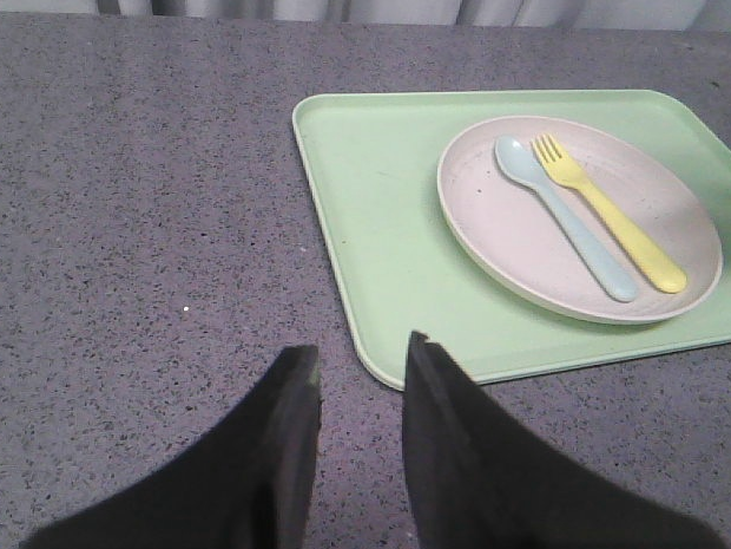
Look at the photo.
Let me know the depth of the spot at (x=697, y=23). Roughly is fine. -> 705 millimetres.
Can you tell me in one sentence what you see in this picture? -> A pale pink plate holding a light blue spoon and a yellow fork sits on a light green tray on a dark speckled surface, with dark gripper fingers in the foreground.
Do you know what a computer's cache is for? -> A cache keeps frequently used data close at hand so it can be accessed faster.
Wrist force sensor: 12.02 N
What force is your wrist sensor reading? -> 12.02 N
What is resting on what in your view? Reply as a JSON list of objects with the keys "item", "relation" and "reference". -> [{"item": "spoon", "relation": "on", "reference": "plate"}, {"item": "fork", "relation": "on", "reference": "plate"}, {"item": "fork", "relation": "next to", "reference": "spoon"}, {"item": "plate", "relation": "on", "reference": "tray"}, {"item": "tray", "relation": "on", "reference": "speckled surface"}]
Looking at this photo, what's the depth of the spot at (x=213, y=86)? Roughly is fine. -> 469 millimetres.
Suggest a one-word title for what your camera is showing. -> Tableware
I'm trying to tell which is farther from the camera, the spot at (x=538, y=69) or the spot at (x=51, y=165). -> The spot at (x=538, y=69).
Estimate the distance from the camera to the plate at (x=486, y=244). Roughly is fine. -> 397 millimetres.
